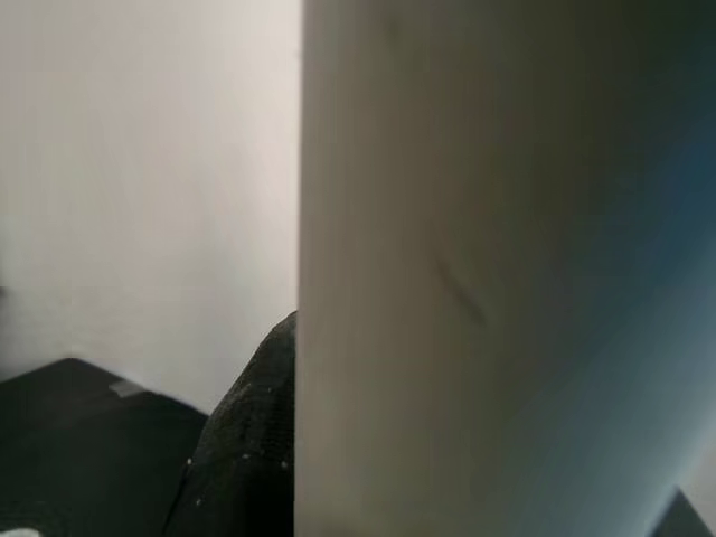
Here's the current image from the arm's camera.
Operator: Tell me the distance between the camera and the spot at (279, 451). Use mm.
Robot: 61mm
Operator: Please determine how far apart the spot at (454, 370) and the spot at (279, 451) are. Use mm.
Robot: 26mm
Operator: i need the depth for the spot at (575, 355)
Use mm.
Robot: 58mm
